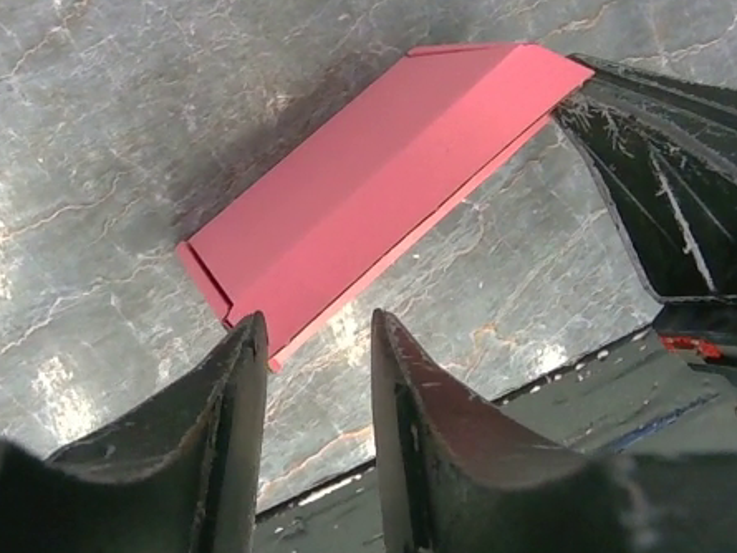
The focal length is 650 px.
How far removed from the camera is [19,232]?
8.97 inches

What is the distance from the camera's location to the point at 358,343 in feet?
0.974

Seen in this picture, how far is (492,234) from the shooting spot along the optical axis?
30.9 cm

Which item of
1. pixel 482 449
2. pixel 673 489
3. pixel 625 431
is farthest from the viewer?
pixel 625 431

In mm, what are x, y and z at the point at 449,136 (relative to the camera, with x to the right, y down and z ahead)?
(24, -42, 197)

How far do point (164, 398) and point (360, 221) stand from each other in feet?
0.357

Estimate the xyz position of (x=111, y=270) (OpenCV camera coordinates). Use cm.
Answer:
(-9.9, -0.2, 24.5)

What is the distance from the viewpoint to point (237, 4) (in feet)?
0.776

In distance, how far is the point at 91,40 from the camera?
8.66 inches

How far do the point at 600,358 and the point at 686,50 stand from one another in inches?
6.40

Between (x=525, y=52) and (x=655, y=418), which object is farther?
(x=655, y=418)

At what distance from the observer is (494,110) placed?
19.5 cm

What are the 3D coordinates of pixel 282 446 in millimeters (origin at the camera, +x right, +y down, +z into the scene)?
(-39, 77, 296)

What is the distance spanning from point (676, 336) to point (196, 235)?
0.559ft

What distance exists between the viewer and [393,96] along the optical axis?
0.234 meters

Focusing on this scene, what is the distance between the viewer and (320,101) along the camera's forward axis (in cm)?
25.9

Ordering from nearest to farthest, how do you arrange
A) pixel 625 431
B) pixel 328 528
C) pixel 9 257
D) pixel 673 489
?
1. pixel 673 489
2. pixel 9 257
3. pixel 328 528
4. pixel 625 431

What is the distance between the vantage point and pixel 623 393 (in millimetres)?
370

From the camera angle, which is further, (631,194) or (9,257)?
(9,257)

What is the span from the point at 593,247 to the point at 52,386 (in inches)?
10.23

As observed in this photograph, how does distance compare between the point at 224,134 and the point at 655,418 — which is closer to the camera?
the point at 224,134

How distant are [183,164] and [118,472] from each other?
19.8 cm

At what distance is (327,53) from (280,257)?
0.337 feet
